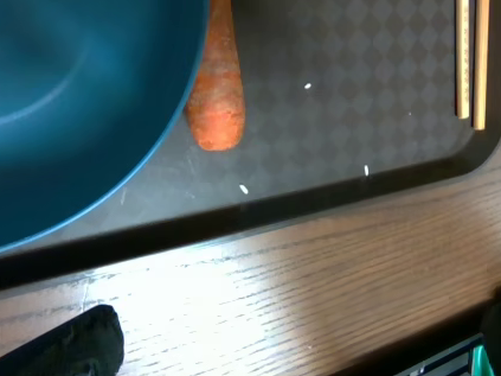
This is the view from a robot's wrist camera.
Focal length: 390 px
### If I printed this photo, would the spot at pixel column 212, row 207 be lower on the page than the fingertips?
no

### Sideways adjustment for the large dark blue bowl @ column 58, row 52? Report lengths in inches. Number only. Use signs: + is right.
-4.2

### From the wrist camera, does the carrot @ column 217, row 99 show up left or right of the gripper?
left

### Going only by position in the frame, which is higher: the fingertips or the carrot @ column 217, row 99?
the carrot @ column 217, row 99

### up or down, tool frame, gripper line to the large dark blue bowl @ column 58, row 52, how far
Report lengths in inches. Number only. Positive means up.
2.0

